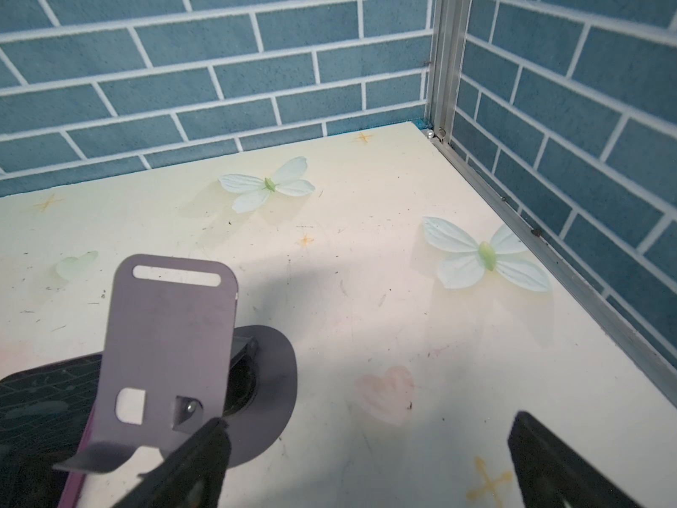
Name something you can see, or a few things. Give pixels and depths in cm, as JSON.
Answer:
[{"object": "empty grey stand", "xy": [172, 335], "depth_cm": 13.2}]

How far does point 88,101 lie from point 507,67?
1.573ft

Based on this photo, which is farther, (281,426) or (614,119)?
(614,119)

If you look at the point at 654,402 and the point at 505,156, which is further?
the point at 505,156

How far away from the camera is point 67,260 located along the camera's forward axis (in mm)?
290

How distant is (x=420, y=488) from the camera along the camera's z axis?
13.7 cm

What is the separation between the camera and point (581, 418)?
0.15 m

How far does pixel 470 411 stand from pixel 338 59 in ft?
1.31

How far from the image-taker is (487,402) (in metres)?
0.16

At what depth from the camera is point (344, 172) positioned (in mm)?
343

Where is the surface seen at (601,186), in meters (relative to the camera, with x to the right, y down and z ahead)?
(0.224, -0.054, 0.226)

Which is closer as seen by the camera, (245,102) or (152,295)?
(152,295)

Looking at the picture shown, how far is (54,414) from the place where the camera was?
7.10 inches

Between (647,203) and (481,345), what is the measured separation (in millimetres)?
162

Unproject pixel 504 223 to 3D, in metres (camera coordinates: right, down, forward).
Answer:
(0.157, -0.026, 0.257)

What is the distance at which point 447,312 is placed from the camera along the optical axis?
20.2 centimetres

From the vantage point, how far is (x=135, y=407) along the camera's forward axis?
5.37 inches
